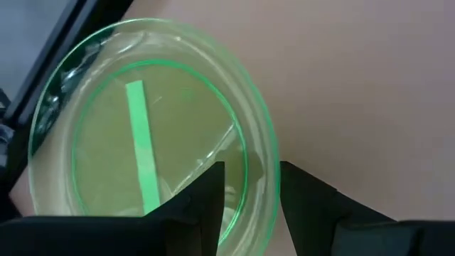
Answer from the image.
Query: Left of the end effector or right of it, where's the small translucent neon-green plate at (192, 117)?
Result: left
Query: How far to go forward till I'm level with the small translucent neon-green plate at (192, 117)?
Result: 23 millimeters
